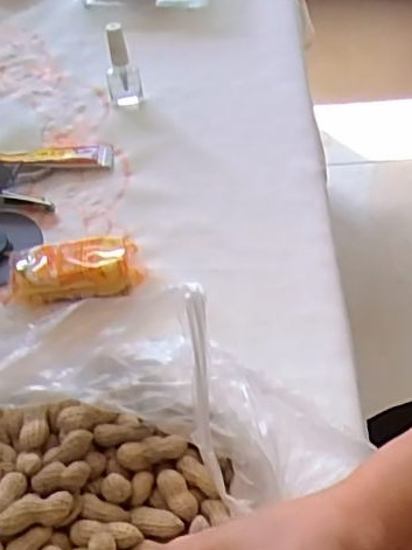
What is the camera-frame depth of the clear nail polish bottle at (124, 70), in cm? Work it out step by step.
Edge pixels: (112, 23), (129, 107)
Physical size across the line of sight ≈ 8.0 cm
Apparent size = √((129 − 112)² + (107 − 23)²) = 86 px
Focal length ≈ 660 px
Distance = focal length × physical size ÷ apparent size = 660 × 8.0 ÷ 86 = 61.4 cm
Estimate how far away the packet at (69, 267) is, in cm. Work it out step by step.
Edge pixels: (9, 283), (142, 268)
Physical size across the line of sight ≈ 9.8 cm
Apparent size = √((142 − 9)² + (283 − 268)²) = 134 px
Distance = focal length × physical size ÷ apparent size = 660 × 9.8 ÷ 134 = 48.3 cm
